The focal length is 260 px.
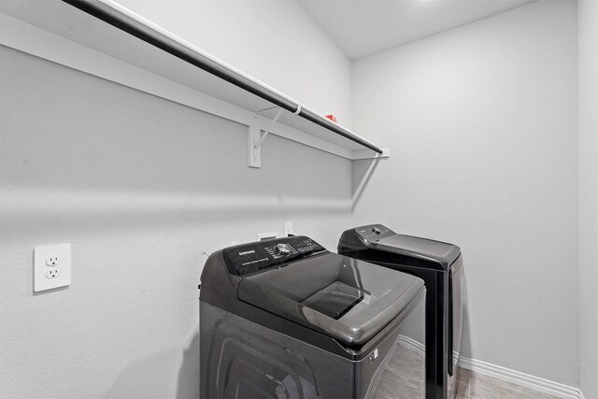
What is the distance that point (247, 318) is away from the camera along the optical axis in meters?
0.81

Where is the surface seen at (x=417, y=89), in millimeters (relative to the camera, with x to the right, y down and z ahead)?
(988, -922, 2172)

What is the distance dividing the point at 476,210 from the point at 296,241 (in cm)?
151

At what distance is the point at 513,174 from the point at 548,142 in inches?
10.5

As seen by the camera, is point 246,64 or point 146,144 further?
point 246,64

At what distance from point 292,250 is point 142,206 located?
616 millimetres

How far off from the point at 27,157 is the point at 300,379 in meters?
0.93

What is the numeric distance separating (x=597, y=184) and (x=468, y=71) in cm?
115

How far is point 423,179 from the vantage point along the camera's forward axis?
212 cm

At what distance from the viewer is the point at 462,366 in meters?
1.94

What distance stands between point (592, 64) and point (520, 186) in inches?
29.7

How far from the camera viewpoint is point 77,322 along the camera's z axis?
0.76m

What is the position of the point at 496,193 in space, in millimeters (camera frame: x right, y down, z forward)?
(1416, -40, 1860)

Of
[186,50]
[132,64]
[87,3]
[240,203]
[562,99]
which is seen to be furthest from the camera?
[562,99]

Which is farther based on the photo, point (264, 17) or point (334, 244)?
point (334, 244)

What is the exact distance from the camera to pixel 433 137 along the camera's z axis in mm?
2092

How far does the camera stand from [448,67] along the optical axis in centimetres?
205

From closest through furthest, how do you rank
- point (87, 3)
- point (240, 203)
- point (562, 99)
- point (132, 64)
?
1. point (87, 3)
2. point (132, 64)
3. point (240, 203)
4. point (562, 99)

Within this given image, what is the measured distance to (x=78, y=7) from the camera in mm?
543

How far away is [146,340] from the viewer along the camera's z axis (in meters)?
0.92

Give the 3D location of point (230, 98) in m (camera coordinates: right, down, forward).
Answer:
(-0.31, -0.45, 1.16)

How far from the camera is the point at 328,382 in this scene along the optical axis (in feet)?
2.06

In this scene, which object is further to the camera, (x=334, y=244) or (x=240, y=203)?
(x=334, y=244)
